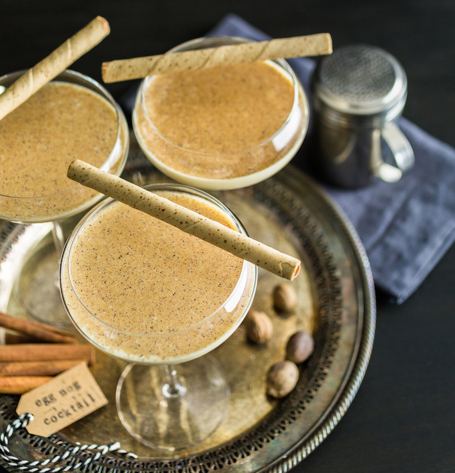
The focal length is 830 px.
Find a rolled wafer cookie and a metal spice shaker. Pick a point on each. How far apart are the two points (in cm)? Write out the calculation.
Rolled wafer cookie: pixel (185, 219), depth ≈ 39.6 cm
Metal spice shaker: pixel (359, 116), depth ≈ 52.1 cm
Gap across the image ≈ 12.4 cm
Depth gap = 52.1 - 39.6 = 12.5 cm
Total distance = √(gap across the image² + depth gap²) = √(12.4² + 12.5²) = 17.6 cm
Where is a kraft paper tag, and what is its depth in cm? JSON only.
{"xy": [61, 401], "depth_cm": 46.6}
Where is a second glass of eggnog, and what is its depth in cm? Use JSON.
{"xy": [221, 120], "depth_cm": 47.7}
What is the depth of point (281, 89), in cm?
49.0
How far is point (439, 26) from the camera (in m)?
0.653
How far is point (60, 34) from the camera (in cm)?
63.9
